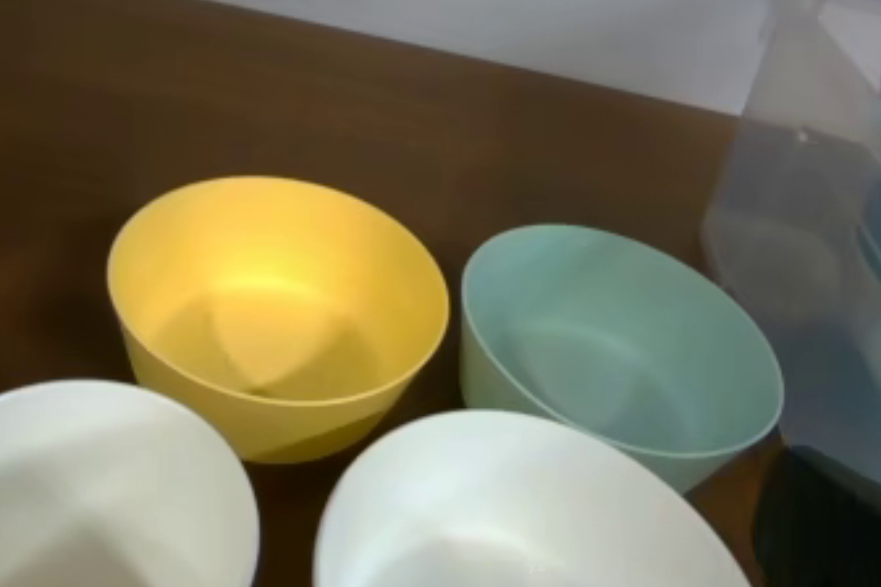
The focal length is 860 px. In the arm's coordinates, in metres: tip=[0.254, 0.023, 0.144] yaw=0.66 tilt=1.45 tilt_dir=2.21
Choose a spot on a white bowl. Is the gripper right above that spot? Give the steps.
White bowl: pixel (517, 551)
Where the gripper would land: below the image
Offset right in the image ≈ 0.081 m
Offset up in the image ≈ 0.103 m
Image right, in the arm's axes = (cos(yaw), sin(yaw)) = (cos(0.66), sin(0.66)) = (0.790, 0.613)
Image up, in the arm's axes = (-sin(yaw), cos(yaw)) = (-0.613, 0.790)
Move = offset right × image right + offset up × image up = 0.081 × (0.790, 0.613) + 0.103 × (-0.613, 0.790) = (0.001, 0.131) m
Goal = tip + move = (0.254, 0.023) + (0.001, 0.131) = (0.255, 0.154) m
Length of the move = √(0.001² + 0.131²) = 0.131 m
Lined up (within 0.02 m)? 0.131 ≥ 0.02, so no
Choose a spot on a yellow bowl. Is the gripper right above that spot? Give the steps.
Yellow bowl: pixel (279, 286)
Where the gripper would land: below the image
Offset right in the image ≈ -0.005 m
Offset up in the image ≈ 0.219 m
Image right, in the arm's axes = (cos(yaw), sin(yaw)) = (cos(0.66), sin(0.66)) = (0.790, 0.613)
Image up, in the arm's axes = (-sin(yaw), cos(yaw)) = (-0.613, 0.790)
Move = offset right × image right + offset up × image up = -0.005 × (0.790, 0.613) + 0.219 × (-0.613, 0.790) = (-0.138, 0.170) m
Goal = tip + move = (0.254, 0.023) + (-0.138, 0.170) = (0.116, 0.193) m
Length of the move = √((-0.138)² + 0.170²) = 0.219 m
Lined up (within 0.02 m)? 0.219 ≥ 0.02, so no
